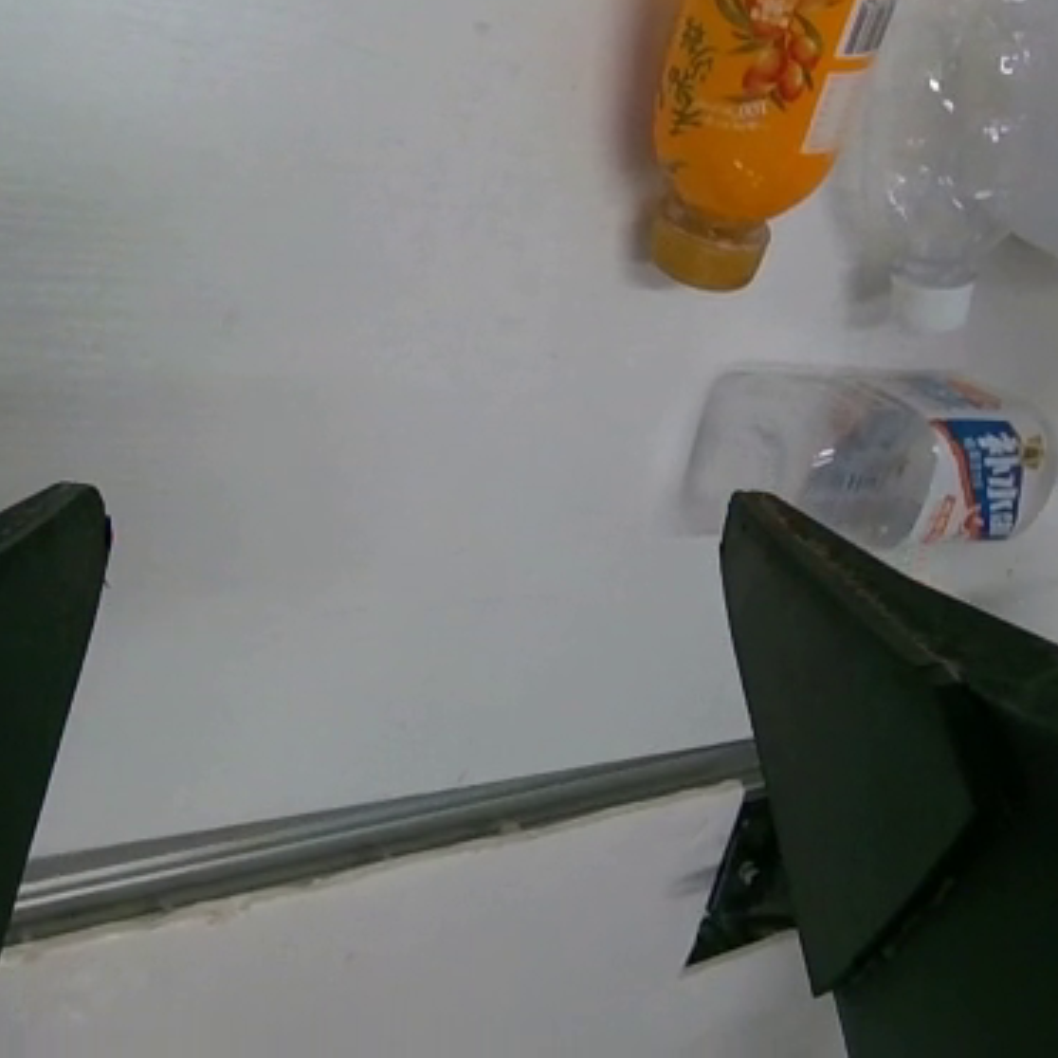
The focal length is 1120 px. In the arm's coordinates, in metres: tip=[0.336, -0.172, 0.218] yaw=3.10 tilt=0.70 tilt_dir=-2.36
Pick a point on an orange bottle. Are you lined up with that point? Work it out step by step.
Orange bottle: pixel (789, 4)
Spot straight below the gripper: (78, 204)
Gap right in the picture ≈ 0.191 m
Gap up in the picture ≈ 0.052 m
Picture right, in the arm's axes = (cos(yaw), sin(yaw)) = (cos(3.10), sin(3.10)) = (-0.999, 0.042)
Picture up, in the arm's axes = (-sin(yaw), cos(yaw)) = (-0.042, -0.999)
Move = gap right × picture right + gap up × picture up = 0.191 × (-0.999, 0.042) + 0.052 × (-0.042, -0.999) = (-0.193, -0.044) m
New position = tip + move = (0.336, -0.172) + (-0.193, -0.044) = (0.143, -0.216) m
Distance to move = √((-0.193)² + (-0.044)²) = 0.198 m
Lined up (within 0.02 m)? 0.198 ≥ 0.02, so no
